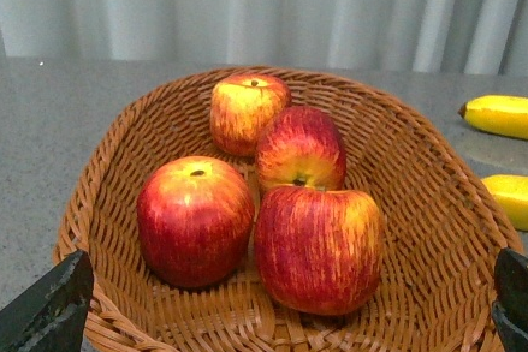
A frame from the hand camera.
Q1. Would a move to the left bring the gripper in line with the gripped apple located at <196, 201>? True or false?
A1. true

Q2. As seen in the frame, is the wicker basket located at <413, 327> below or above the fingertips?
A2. below

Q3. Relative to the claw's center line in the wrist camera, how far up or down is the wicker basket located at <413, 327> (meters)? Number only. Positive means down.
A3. 0.140

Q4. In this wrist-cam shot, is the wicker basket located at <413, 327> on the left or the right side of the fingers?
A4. right

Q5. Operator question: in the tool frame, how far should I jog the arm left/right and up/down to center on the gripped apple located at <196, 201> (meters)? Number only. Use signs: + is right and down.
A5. (-0.033, 0.079)

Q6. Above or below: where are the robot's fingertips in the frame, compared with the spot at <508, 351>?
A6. above

